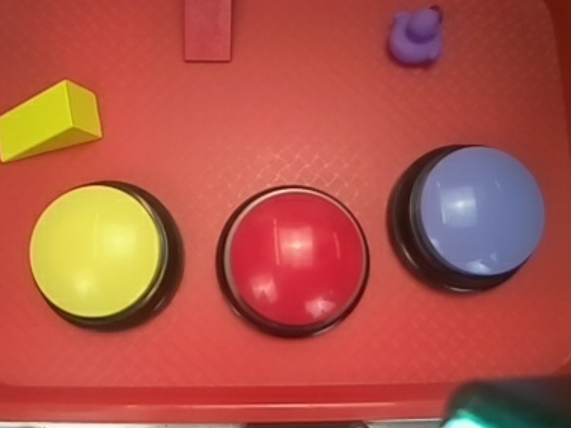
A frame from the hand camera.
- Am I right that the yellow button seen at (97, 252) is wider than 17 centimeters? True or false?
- False
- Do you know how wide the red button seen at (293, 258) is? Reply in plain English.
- The real-world width of the red button seen at (293, 258) is close to 7.8 centimeters.
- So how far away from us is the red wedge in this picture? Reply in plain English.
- The distance from the camera to the red wedge is 29.5 centimeters.
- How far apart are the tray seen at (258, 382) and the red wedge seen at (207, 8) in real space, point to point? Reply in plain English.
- A string stretched from the tray to the red wedge would measure 22.6 centimeters.
